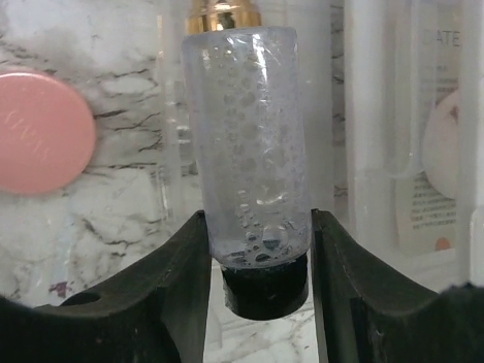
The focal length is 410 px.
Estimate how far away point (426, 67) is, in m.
0.167
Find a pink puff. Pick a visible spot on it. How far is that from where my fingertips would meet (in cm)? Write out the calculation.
Where the fingertips would meet: at (269, 222), depth ≈ 14.9 cm
Pink puff: at (23, 132), depth ≈ 17.5 cm
Forward = object depth − fingertip depth = 17.5 − 14.9 = 2.6 cm
Right of the fingertips ≈ -10.9 cm
Down from the fingertips ≈ -3.5 cm
Straight-line distance = √(forward² + right² + down²) = √(2.6² + (-10.9)² + (-3.5)²) = 11.7 cm
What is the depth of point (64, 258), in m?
0.204
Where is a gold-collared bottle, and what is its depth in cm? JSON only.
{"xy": [217, 9], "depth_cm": 17.9}
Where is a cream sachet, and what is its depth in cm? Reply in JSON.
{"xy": [425, 218], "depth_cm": 18.9}
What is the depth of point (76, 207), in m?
0.203
